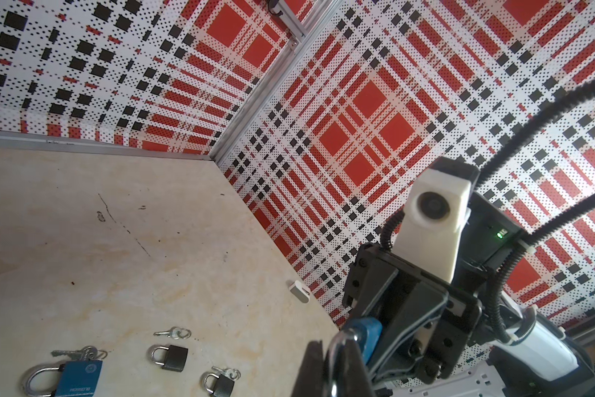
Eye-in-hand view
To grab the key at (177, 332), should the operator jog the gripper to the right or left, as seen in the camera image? Left.
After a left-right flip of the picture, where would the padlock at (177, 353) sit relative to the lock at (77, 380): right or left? Left.
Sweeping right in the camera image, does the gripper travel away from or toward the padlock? Away from.
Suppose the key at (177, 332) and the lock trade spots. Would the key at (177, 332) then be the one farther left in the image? Yes.
